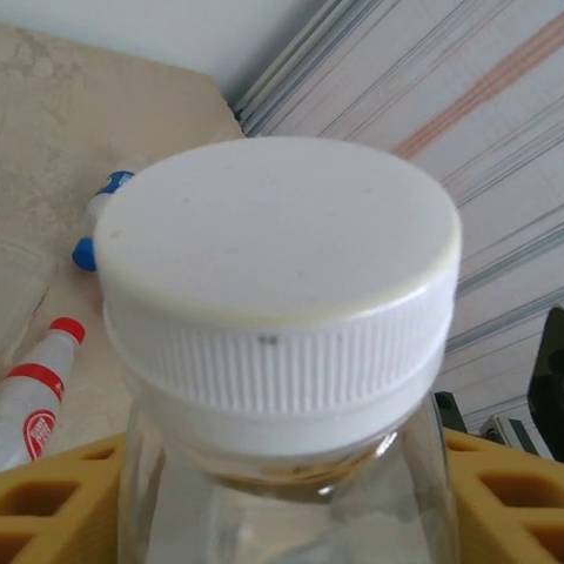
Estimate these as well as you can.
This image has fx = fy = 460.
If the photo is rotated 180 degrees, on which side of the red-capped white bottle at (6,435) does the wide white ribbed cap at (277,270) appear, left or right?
left
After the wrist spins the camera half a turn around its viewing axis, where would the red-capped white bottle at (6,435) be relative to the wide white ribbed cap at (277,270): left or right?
right
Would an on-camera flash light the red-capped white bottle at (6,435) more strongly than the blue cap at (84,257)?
yes
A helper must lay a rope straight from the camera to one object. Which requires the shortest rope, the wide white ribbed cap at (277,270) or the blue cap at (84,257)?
the wide white ribbed cap
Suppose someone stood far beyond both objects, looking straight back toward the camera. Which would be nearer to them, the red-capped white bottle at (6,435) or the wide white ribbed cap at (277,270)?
the red-capped white bottle
